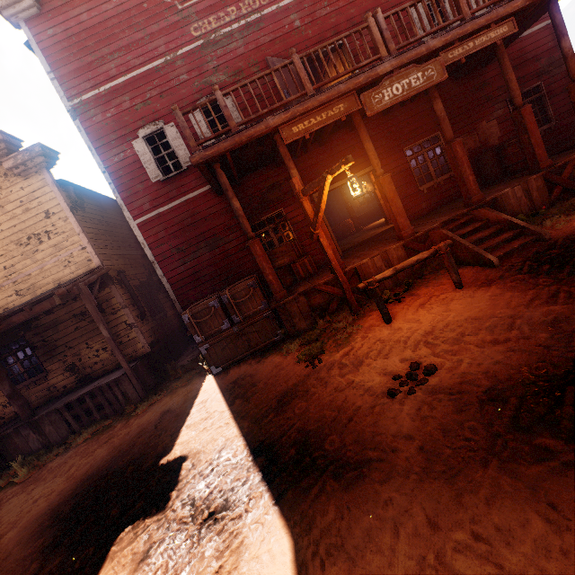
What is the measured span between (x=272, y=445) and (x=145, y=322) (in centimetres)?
835

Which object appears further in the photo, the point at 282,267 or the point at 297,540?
the point at 282,267

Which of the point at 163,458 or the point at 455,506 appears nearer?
the point at 455,506

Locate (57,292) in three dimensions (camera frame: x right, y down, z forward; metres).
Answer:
(-5.73, 0.12, 7.14)

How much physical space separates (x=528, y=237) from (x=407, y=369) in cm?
442

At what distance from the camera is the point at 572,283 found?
154 inches

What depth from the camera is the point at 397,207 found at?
7.26 metres

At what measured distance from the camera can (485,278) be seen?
17.5ft

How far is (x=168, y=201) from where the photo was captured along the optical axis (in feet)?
31.1

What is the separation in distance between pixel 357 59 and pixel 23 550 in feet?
45.1

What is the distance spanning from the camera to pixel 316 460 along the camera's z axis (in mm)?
3041

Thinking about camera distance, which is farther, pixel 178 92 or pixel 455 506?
pixel 178 92

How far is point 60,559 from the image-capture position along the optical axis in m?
3.46

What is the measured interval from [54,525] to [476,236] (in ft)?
30.4

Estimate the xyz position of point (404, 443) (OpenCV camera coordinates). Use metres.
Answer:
(1.12, 1.49, 2.74)

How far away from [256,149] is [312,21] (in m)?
5.29

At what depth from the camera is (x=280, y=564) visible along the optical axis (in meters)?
2.21

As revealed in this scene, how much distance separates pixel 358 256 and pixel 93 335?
29.4ft

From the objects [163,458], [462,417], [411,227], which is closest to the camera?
[462,417]

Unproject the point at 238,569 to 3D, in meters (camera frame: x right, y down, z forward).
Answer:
(-0.40, 2.29, 2.34)

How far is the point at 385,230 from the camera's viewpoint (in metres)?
11.4

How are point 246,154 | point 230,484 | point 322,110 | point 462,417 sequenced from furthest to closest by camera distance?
point 246,154, point 322,110, point 230,484, point 462,417

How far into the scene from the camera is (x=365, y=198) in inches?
808
